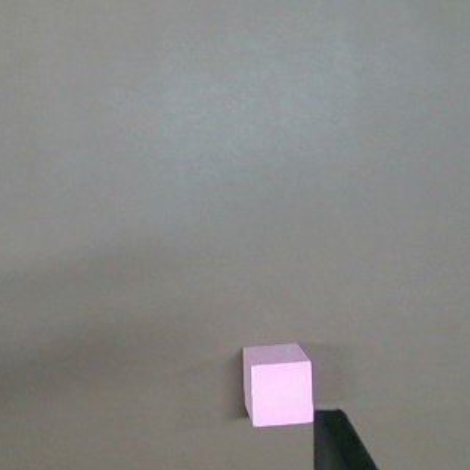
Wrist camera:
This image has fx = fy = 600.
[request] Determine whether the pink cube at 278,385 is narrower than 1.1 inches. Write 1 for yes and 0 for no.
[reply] 0
